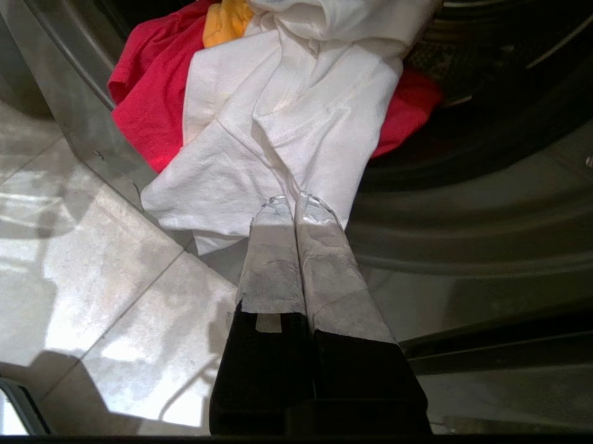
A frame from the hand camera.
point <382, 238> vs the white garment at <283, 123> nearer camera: white garment at <283, 123>
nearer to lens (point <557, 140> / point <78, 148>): point <557, 140>
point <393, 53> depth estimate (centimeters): 33.6
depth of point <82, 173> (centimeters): 73.3
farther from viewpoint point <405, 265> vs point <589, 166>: point <405, 265>
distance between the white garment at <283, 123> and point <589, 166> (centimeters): 20.3
